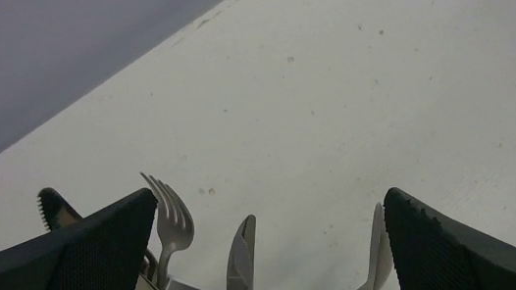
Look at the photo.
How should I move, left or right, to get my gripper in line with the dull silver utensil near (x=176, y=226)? left
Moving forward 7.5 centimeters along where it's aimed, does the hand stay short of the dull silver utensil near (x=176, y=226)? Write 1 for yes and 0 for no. 0
